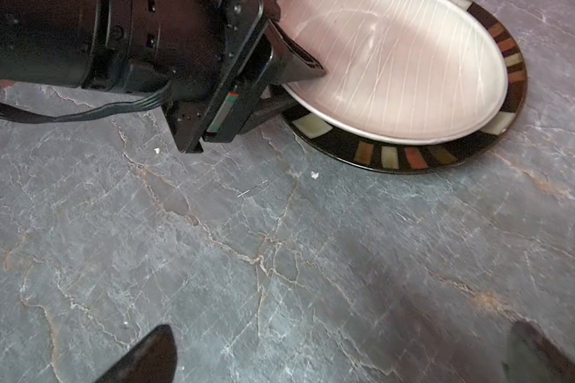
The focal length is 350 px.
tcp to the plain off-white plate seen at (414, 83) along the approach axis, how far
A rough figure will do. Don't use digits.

Twenty-two centimetres

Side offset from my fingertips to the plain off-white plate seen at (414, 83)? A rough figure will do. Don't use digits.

Seven centimetres to the right

